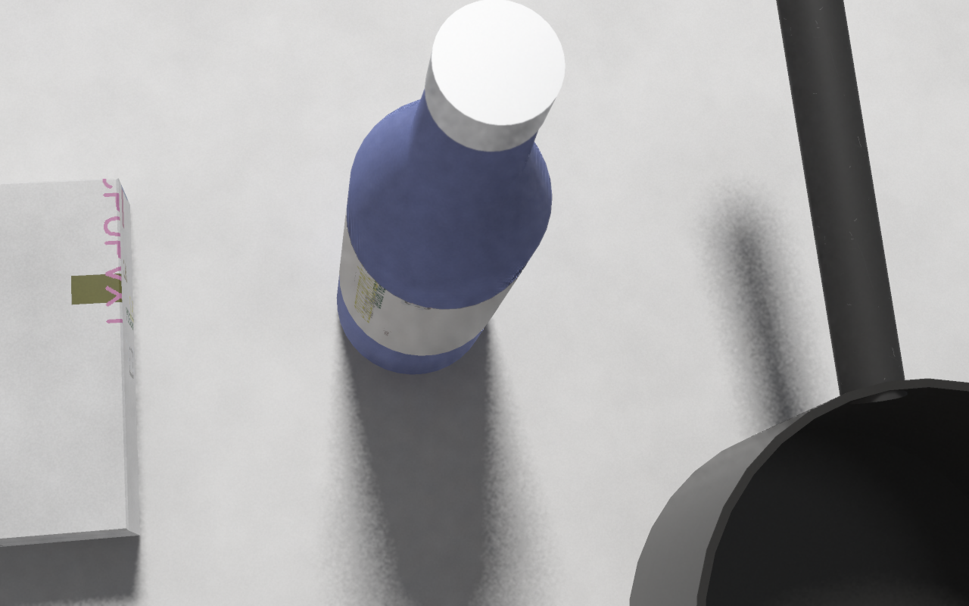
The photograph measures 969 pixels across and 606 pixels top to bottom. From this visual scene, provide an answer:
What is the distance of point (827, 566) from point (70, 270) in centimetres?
30.9

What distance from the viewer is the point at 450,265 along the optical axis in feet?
1.16

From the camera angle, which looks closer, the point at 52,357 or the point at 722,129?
the point at 52,357

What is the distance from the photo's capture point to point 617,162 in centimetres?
53.1

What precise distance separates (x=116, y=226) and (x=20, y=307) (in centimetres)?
4.4

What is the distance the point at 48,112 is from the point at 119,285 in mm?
92

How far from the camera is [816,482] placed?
1.662ft

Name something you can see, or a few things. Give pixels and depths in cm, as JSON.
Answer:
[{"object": "bottle", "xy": [450, 192], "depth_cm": 32.5}]

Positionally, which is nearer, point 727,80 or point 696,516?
point 696,516

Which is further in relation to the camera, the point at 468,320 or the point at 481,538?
the point at 481,538

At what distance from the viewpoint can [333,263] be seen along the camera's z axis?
0.50 metres

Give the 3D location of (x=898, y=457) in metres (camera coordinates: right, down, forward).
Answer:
(0.168, 0.063, 0.514)

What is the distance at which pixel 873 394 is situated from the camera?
421 mm

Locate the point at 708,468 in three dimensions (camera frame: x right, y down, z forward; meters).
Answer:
(0.085, 0.062, 0.478)

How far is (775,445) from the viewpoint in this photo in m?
0.41

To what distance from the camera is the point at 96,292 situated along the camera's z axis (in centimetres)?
45.5

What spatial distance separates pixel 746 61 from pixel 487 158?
28.1cm

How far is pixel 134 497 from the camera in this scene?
1.506ft
